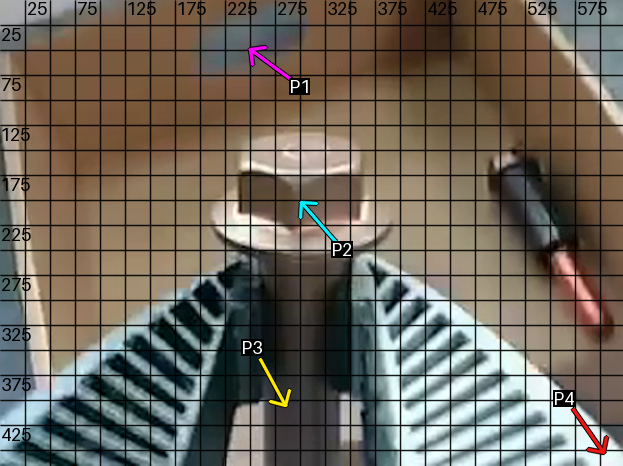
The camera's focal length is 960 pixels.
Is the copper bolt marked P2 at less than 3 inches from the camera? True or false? false
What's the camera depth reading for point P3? about 5.0 inches
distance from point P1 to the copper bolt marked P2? about 11.0 inches
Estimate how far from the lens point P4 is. about 3.6 inches
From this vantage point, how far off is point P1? about 15.0 inches
